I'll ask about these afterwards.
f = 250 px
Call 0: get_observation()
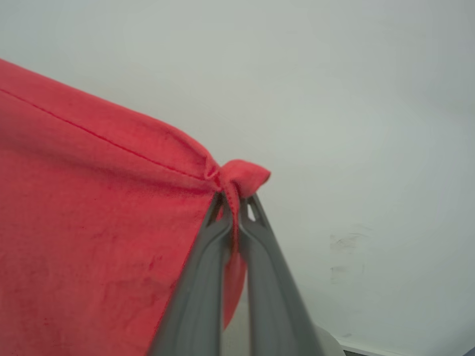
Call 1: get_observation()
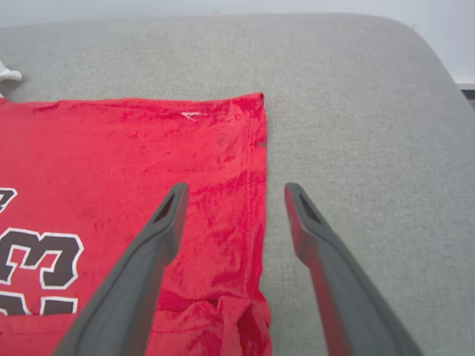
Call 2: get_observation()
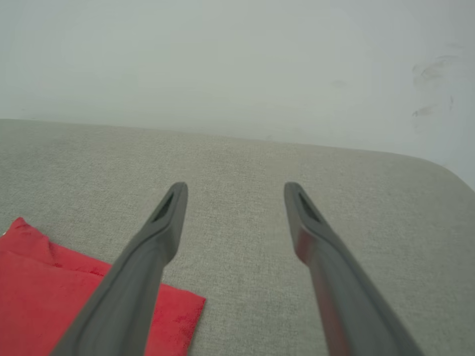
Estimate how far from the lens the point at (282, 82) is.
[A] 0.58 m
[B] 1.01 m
[A]

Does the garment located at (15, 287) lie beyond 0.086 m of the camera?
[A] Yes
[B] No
[A]

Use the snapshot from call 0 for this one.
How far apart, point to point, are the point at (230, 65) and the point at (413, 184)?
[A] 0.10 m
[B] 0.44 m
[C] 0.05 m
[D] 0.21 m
[B]

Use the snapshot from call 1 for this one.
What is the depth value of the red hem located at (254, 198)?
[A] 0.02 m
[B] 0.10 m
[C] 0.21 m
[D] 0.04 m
[C]

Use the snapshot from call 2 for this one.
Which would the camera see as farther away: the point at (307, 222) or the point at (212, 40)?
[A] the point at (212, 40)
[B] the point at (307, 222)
[A]

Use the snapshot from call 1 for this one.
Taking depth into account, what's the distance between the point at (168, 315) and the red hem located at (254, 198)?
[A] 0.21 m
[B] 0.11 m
[B]

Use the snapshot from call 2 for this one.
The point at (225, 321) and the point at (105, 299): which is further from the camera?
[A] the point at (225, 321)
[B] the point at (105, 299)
[A]

